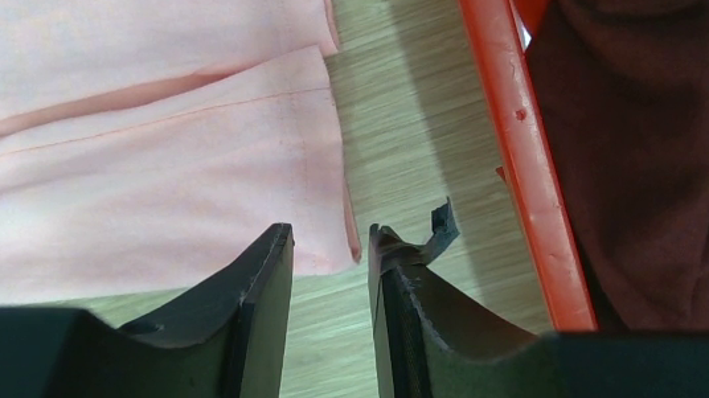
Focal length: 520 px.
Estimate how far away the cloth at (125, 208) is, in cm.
25.9
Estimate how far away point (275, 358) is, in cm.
11.7
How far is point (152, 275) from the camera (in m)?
0.262
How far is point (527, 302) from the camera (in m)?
0.252
